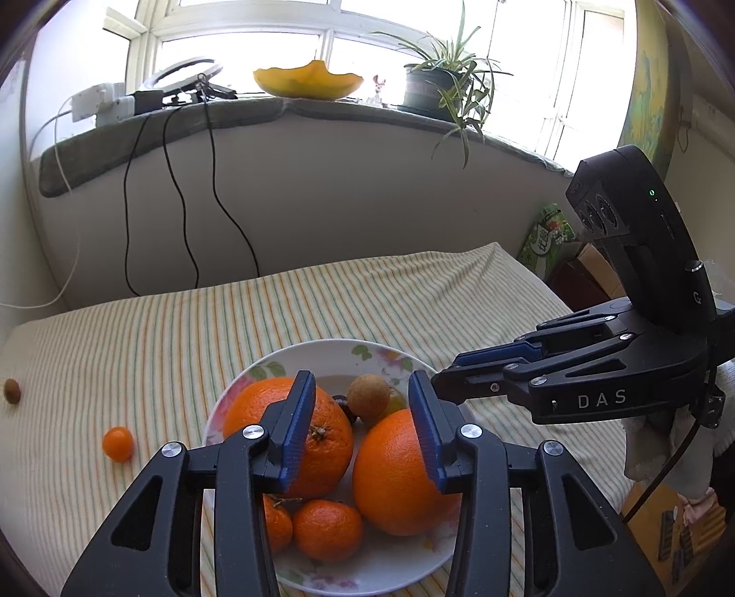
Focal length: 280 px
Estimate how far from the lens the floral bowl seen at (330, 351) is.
21.1 cm
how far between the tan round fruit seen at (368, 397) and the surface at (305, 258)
38.2 cm
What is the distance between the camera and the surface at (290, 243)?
46.7 cm
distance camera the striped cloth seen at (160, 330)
22.2 cm
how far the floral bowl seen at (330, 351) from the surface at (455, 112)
38.4 cm
